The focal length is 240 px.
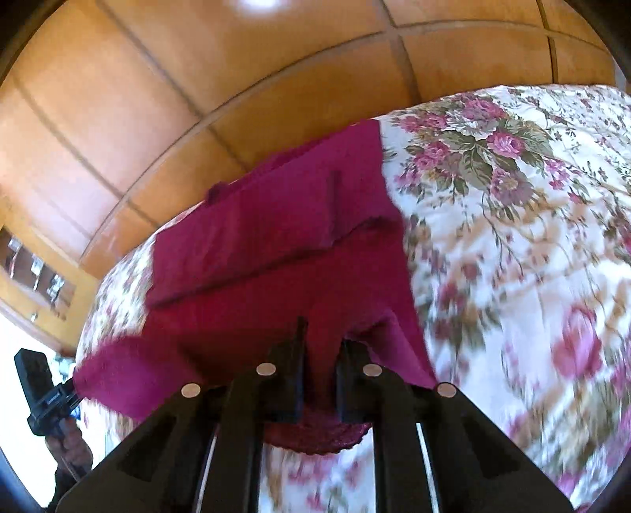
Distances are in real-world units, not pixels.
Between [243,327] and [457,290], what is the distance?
0.20 m

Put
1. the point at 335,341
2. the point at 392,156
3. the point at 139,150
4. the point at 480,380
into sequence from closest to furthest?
1. the point at 335,341
2. the point at 480,380
3. the point at 392,156
4. the point at 139,150

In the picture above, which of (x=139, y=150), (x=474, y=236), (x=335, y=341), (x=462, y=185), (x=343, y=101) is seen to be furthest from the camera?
(x=139, y=150)

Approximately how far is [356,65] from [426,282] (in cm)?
38.2

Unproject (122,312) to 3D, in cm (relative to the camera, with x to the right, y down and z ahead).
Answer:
(-47.7, 11.9, 45.6)

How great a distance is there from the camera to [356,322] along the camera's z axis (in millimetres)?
107

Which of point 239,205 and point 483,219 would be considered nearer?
point 483,219

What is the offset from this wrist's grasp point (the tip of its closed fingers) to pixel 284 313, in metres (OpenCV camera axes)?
(-0.029, 0.009, 0.089)

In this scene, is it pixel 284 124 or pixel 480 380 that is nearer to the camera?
pixel 480 380

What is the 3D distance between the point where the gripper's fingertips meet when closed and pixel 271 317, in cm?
10.3

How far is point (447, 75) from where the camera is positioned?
29.5 cm

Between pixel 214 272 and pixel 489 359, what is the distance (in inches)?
11.86

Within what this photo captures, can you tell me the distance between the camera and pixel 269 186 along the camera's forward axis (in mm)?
296

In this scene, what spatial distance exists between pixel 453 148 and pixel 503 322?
0.21 metres

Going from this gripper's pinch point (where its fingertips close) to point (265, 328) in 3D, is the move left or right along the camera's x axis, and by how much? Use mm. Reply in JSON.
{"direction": "left", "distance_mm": 46}

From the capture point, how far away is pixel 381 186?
22.2cm

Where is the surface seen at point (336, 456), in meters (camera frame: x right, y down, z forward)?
(0.015, 0.138, 0.134)

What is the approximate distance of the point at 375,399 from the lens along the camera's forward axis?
6.7 cm

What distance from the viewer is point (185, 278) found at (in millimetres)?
315

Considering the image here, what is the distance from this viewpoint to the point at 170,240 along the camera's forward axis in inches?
14.56

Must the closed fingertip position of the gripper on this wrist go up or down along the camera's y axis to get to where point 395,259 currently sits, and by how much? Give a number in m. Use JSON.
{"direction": "up", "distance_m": 0.041}

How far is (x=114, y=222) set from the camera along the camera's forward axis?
625mm

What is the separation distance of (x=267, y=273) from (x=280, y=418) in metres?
0.19

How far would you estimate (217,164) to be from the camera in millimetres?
490

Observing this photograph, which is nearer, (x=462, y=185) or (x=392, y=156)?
(x=462, y=185)

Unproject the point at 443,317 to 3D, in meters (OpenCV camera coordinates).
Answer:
(0.094, 0.039, 0.157)
